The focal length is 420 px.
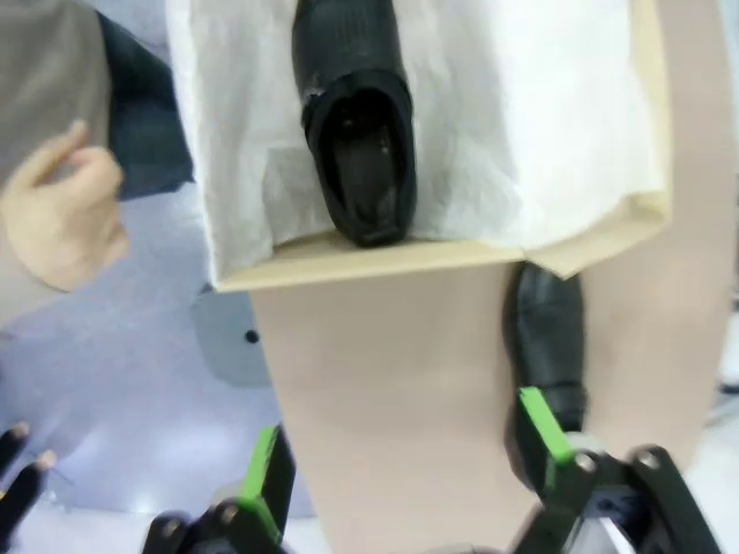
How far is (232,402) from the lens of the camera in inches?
55.78

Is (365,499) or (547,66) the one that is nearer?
(547,66)

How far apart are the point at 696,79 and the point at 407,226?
0.401 meters

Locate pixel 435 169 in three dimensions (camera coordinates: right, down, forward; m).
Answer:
(0.049, -0.111, 0.339)

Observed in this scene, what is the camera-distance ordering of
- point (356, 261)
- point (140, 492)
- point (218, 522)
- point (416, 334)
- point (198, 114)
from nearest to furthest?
1. point (218, 522)
2. point (198, 114)
3. point (356, 261)
4. point (416, 334)
5. point (140, 492)

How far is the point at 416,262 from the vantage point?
26.6 cm

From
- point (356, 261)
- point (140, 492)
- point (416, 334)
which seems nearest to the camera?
point (356, 261)

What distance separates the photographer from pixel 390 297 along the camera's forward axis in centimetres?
39.5

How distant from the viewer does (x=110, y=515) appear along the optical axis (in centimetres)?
163.9

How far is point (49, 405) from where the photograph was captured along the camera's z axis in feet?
4.633

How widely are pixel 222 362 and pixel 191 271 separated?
469 mm

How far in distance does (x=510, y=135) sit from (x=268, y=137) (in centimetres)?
19.6

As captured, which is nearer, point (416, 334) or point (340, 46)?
point (340, 46)

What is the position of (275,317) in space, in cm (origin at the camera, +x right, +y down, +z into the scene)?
(-10.0, 1.8, 39.6)

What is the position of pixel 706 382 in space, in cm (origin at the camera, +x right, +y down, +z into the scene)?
(46.6, 11.8, 45.6)

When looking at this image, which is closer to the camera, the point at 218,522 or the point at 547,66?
the point at 218,522

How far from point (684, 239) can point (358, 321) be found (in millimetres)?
383

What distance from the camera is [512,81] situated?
23.0 cm

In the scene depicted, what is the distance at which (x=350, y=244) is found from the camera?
0.317m

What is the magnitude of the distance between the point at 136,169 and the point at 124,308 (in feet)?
3.119

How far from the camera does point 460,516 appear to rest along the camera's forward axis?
49.9 centimetres

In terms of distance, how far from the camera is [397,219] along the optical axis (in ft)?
0.962

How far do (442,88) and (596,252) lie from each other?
0.620 feet
